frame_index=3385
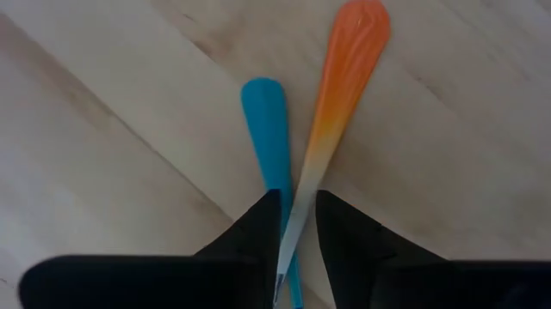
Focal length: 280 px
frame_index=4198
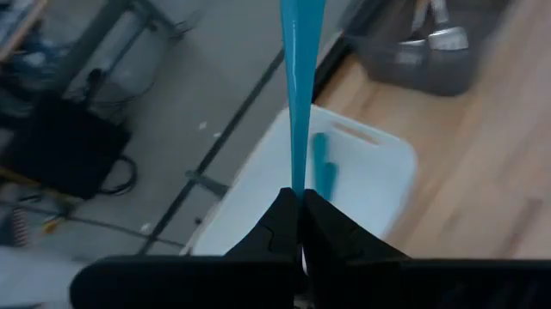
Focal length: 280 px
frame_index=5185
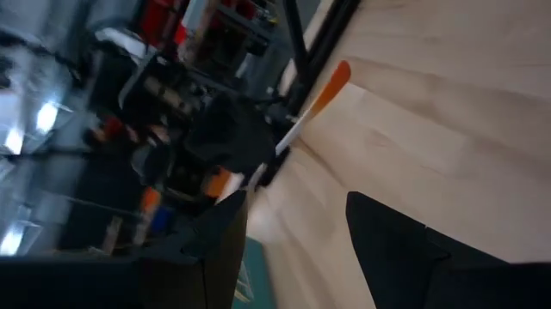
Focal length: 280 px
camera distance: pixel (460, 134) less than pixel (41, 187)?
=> yes
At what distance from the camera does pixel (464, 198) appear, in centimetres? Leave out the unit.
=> 26.0
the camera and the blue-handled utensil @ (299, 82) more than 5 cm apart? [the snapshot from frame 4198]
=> yes
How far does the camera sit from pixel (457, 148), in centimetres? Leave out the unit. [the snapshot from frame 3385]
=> 11.1
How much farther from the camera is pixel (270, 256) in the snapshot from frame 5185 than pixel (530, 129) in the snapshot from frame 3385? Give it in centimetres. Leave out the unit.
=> 40.7
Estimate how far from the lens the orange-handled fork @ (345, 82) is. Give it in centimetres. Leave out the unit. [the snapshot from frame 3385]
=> 11.0
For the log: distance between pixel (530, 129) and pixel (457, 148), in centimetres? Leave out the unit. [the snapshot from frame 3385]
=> 2.8
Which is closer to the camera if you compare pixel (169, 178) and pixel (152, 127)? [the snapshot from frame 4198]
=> pixel (169, 178)
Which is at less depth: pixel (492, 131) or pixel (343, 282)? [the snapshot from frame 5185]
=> pixel (492, 131)
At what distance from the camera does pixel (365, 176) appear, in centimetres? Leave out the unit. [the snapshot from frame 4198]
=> 29.6
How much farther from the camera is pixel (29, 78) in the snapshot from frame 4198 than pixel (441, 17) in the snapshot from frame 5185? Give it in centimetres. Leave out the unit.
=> 162.9
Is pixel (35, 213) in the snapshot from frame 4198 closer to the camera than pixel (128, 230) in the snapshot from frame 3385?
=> no
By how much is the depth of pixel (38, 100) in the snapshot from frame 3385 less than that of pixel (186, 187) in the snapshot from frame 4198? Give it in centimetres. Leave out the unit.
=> 151.6
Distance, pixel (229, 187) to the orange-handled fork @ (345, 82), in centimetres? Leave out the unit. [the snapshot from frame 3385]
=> 6.6
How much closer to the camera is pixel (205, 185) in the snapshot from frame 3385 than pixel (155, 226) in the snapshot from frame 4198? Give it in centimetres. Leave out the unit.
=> 152.3
